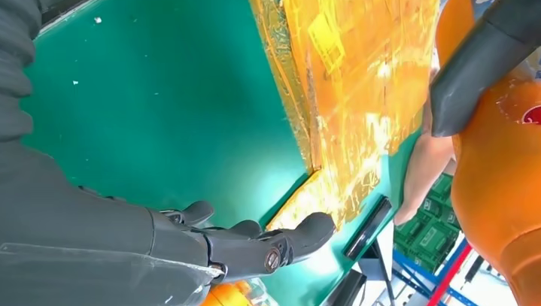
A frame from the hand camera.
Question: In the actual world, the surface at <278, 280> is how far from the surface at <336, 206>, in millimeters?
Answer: Roughly 172 millimeters in a straight line.

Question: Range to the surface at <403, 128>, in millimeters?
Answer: Around 686 millimeters.

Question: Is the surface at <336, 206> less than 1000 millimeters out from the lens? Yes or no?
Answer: yes

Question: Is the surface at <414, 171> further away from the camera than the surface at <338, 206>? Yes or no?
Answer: yes

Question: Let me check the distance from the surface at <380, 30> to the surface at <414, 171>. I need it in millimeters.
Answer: I'd say 458 millimeters.

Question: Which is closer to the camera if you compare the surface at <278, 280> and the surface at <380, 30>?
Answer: Going with the surface at <380, 30>.

